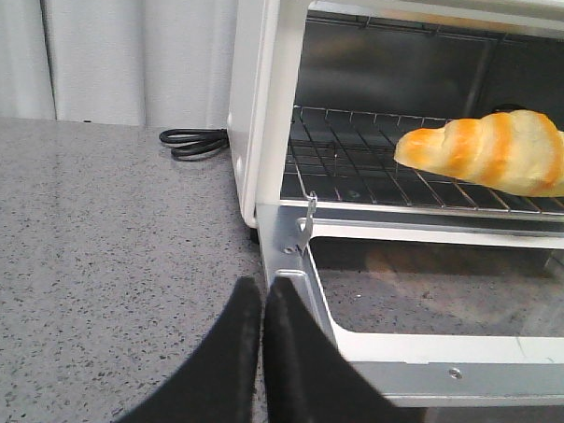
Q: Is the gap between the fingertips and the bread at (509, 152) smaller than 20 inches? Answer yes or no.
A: Yes.
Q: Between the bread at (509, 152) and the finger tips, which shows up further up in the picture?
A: The bread at (509, 152).
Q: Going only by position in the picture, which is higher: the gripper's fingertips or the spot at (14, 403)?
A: The gripper's fingertips.
